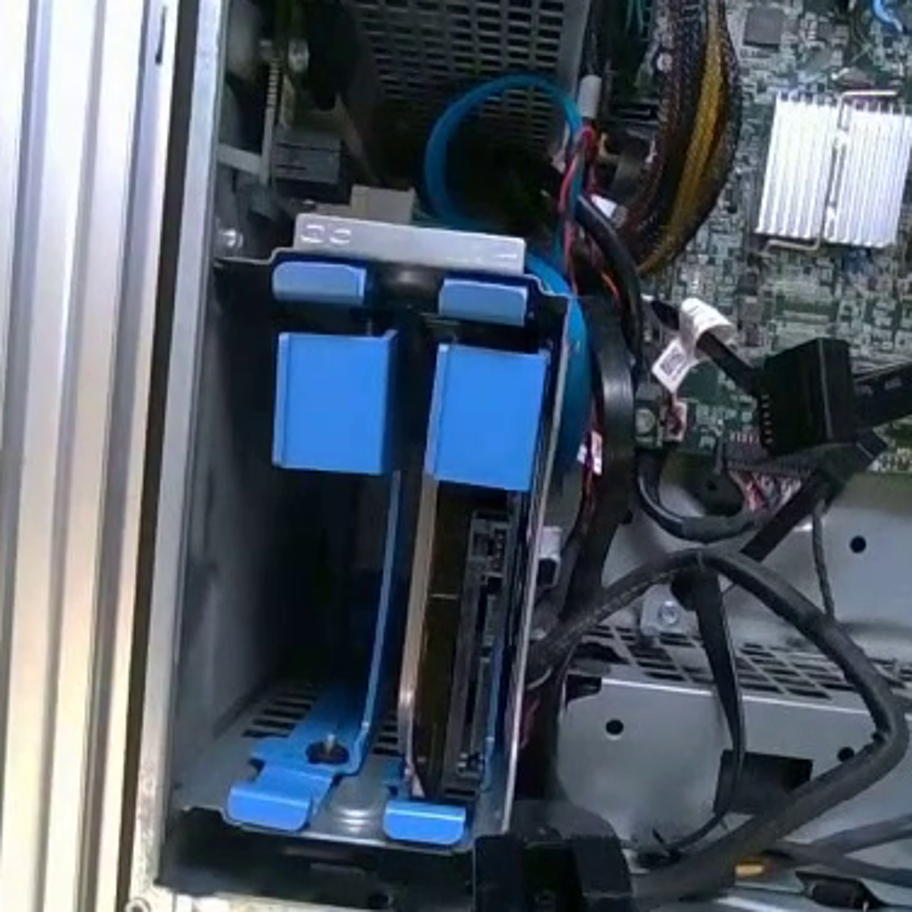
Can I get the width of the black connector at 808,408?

About 1.2 cm.

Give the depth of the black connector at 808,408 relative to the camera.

About 12.4 cm.

